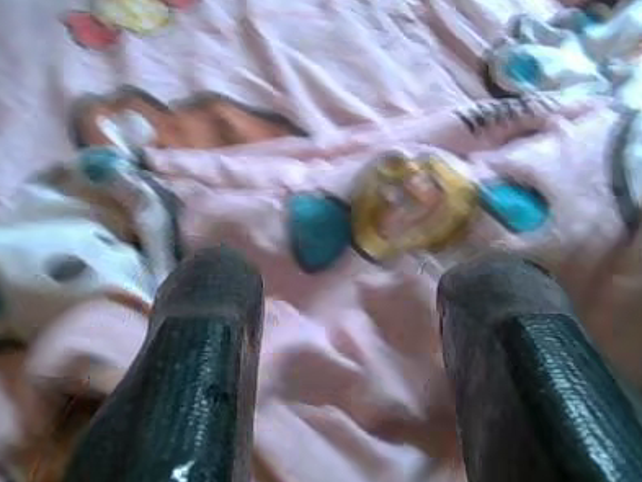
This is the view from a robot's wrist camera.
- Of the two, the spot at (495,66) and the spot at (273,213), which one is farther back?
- The spot at (495,66).
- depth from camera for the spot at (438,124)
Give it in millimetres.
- About 364 mm.
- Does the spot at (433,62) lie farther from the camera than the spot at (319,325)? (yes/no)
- Yes.
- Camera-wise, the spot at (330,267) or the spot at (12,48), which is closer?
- The spot at (330,267).
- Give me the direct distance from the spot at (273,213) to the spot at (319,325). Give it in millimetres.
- About 60 mm.
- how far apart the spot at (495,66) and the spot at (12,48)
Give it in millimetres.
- About 329 mm.
